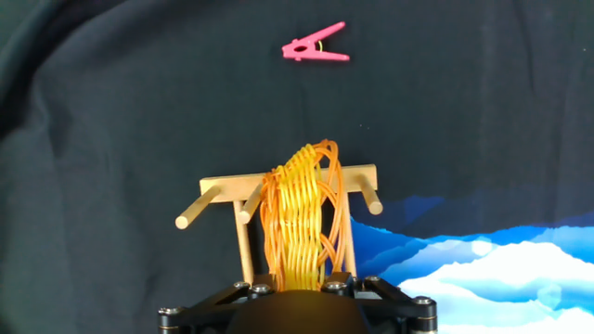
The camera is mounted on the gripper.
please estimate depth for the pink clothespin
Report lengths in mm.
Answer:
356 mm
